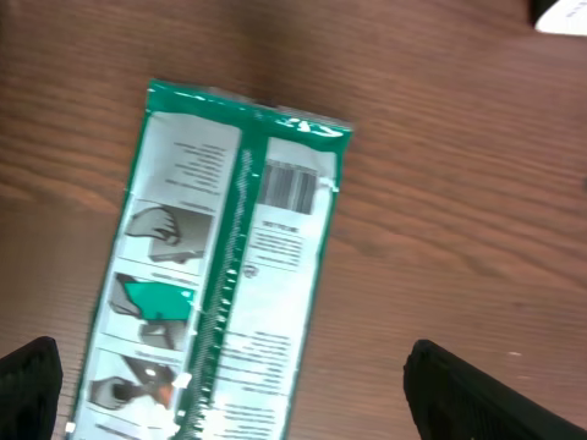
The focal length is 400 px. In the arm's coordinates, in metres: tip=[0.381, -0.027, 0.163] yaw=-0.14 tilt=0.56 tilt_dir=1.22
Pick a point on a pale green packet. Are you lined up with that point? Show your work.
Pale green packet: at (203, 312)
Where the gripper would land: (200, 296)
Offset right in the image ≈ 0.001 m
Offset up in the image ≈ -0.009 m
Image right, in the arm's axes = (cos(yaw), sin(yaw)) = (cos(-0.14), sin(-0.14)) = (0.990, -0.140)
Image up, in the arm's axes = (-sin(yaw), cos(yaw)) = (0.140, 0.990)
Move = offset right × image right + offset up × image up = 0.001 × (0.990, -0.140) + (-0.009) × (0.140, 0.990) = (0.000, -0.009) m
New position = tip + move = (0.381, -0.027) + (0.000, -0.009) = (0.381, -0.036) m
Distance to move = √(0.000² + (-0.009)²) = 0.009 m
Lined up (within 0.02 m)? 0.009 < 0.02, so yes
